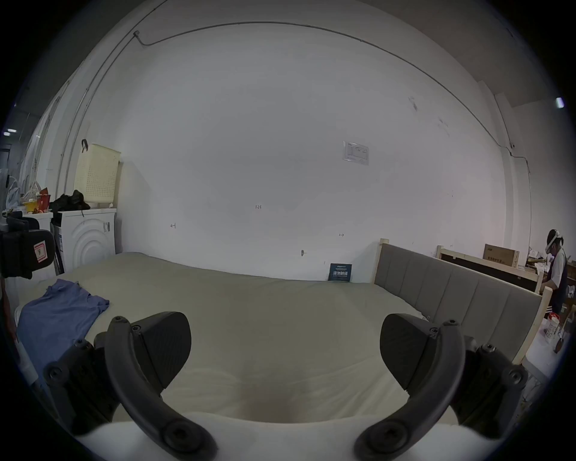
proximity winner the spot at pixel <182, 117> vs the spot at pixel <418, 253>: spot at pixel <418, 253>
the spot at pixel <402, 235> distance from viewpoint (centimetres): 123.8
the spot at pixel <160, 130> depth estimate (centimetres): 99.4
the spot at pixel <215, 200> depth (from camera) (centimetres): 110.1
